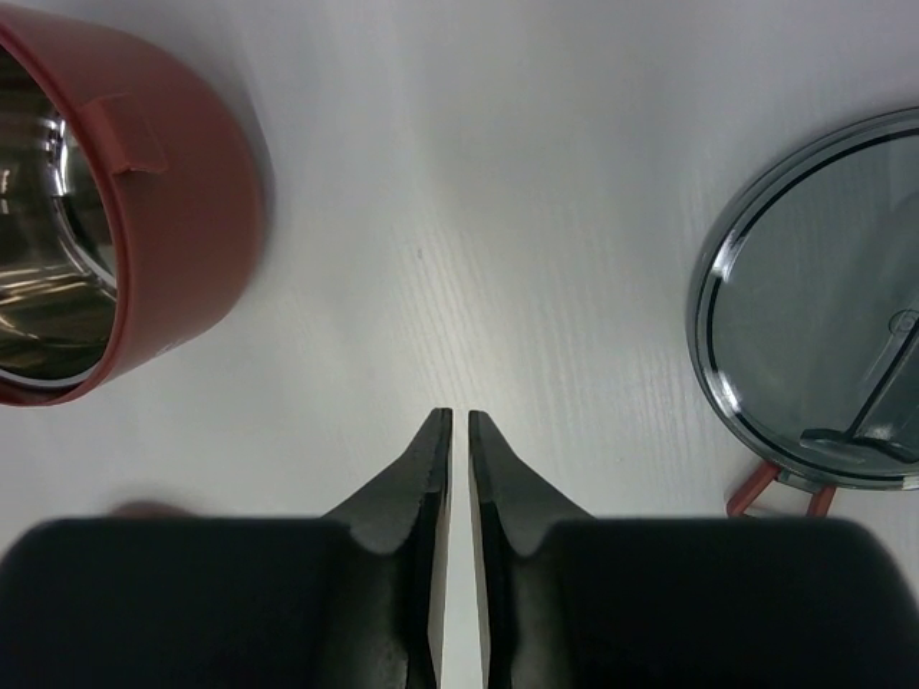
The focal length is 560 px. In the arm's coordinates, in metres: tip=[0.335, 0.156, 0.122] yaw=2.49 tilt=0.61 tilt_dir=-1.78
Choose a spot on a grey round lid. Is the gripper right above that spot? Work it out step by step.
Grey round lid: pixel (806, 302)
Spot straight below the gripper: (532, 316)
Gap right in the picture ≈ 0.105 m
Gap up in the picture ≈ 0.015 m
Picture right, in the arm's axes = (cos(yaw), sin(yaw)) = (cos(2.49), sin(2.49)) = (-0.795, 0.606)
Picture up, in the arm's axes = (-sin(yaw), cos(yaw)) = (-0.606, -0.795)
Move = gap right × picture right + gap up × picture up = 0.105 × (-0.795, 0.606) + 0.015 × (-0.606, -0.795) = (-0.093, 0.052) m
Goal = tip + move = (0.335, 0.156) + (-0.093, 0.052) = (0.242, 0.208) m
Length of the move = √((-0.093)² + 0.052²) = 0.107 m
Lined up (within 0.02 m)? 0.107 ≥ 0.02, so no
